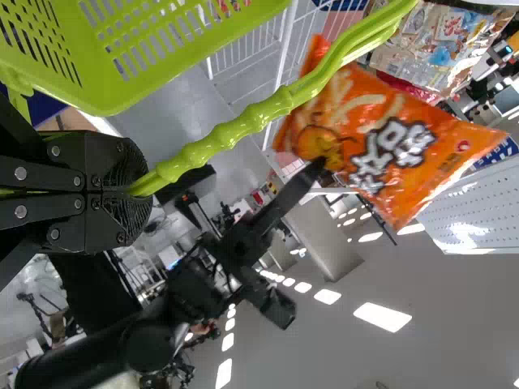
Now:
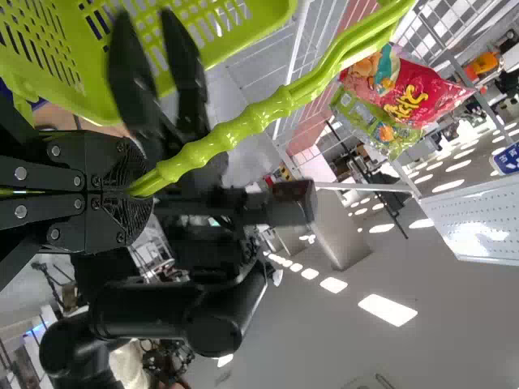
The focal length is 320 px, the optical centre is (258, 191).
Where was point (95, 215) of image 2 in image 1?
on the gripper
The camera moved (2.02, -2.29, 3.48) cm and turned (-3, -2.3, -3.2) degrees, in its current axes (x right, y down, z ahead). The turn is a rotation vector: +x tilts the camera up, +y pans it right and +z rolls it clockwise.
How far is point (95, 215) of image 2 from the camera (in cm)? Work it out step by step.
Same point in image 1: it moves with the camera, so can't triangulate
Depth by eye ≈ 15.5 cm
